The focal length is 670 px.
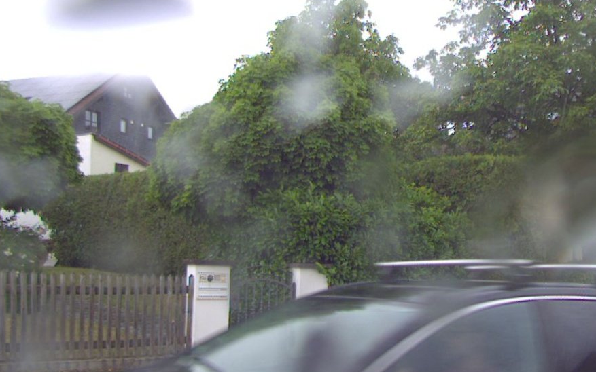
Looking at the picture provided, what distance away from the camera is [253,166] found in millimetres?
9858

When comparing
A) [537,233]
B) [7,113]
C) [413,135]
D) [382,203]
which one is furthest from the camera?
[413,135]

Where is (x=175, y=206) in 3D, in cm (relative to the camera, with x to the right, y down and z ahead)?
(-197, 32, 1108)

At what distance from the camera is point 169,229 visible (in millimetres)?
19204

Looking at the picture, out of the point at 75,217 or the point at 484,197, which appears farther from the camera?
the point at 75,217

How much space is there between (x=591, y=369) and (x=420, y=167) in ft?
31.5

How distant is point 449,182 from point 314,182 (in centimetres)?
345

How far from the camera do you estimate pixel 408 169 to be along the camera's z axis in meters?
12.9

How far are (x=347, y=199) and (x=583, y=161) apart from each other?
235 inches

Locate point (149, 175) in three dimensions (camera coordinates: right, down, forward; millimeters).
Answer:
(-2362, -146, 11043)

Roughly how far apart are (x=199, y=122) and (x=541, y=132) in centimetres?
817

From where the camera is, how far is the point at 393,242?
10.3 meters

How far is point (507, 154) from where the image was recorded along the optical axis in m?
11.8

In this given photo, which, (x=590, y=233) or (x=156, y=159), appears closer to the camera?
(x=156, y=159)

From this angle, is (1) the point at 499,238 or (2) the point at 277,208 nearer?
(2) the point at 277,208

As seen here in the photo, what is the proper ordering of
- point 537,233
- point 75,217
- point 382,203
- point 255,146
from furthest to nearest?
point 75,217 > point 537,233 > point 382,203 > point 255,146

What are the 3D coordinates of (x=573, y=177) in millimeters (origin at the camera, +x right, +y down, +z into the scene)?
(5432, -169, 12981)

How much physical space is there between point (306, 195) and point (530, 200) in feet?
15.1

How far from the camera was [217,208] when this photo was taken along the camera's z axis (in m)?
10.0

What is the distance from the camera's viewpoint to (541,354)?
11.1 ft

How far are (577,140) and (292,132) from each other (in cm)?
766

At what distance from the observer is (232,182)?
9787mm

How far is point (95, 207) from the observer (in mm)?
22030
